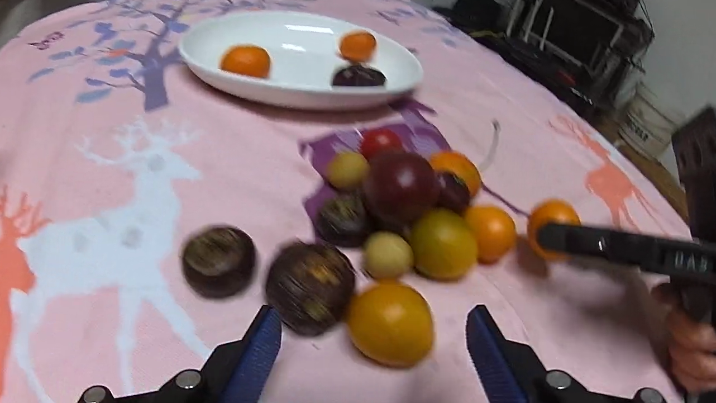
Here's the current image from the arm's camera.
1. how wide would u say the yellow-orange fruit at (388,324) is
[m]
The span of the yellow-orange fruit at (388,324) from edge to edge is 0.036m.
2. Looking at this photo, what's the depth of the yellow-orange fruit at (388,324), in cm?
In this image, the depth of the yellow-orange fruit at (388,324) is roughly 13.3cm.
